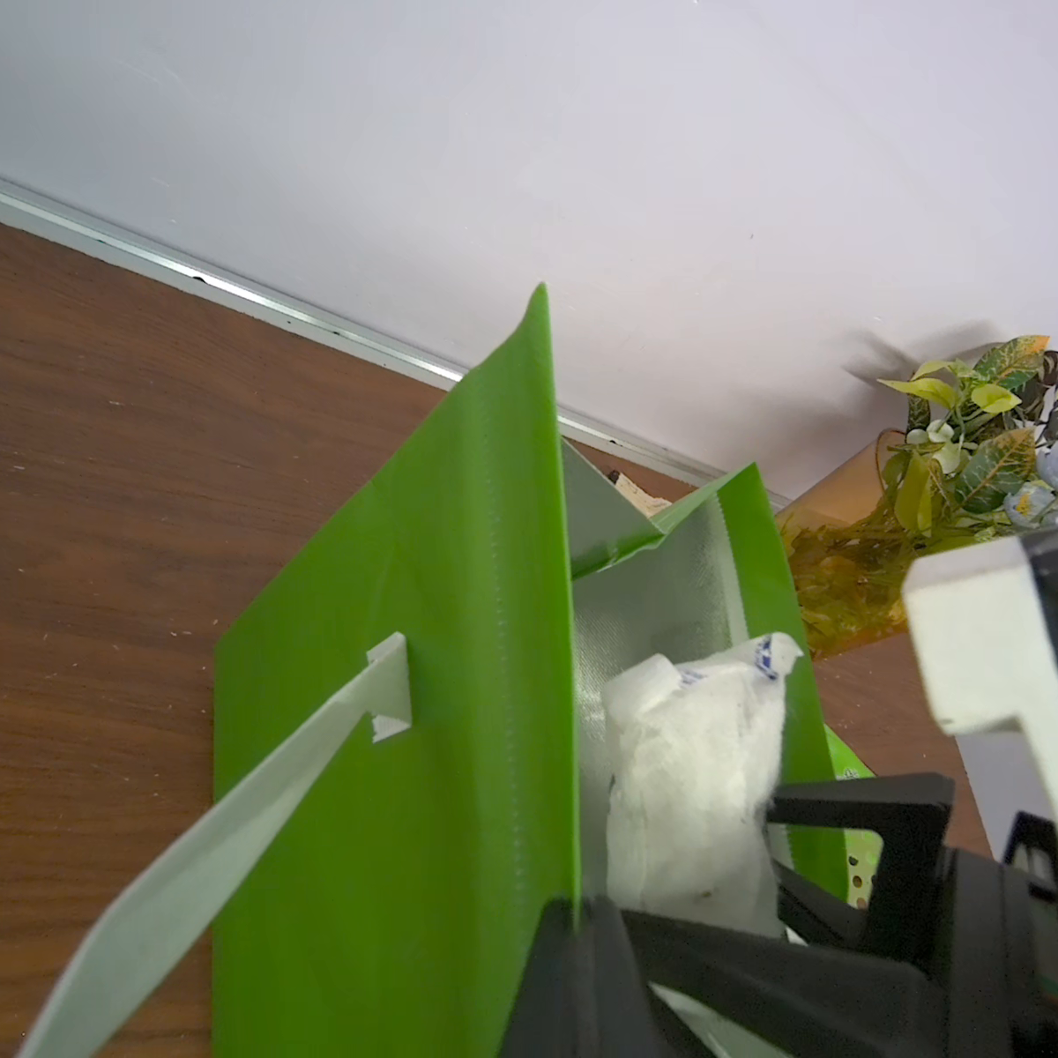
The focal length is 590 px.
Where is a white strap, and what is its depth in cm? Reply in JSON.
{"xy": [159, 916], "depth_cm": 10.2}
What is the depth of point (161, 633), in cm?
31.7
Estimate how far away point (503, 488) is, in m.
0.125
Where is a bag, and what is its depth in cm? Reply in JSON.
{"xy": [488, 553], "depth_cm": 12.6}
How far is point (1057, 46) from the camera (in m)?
0.348
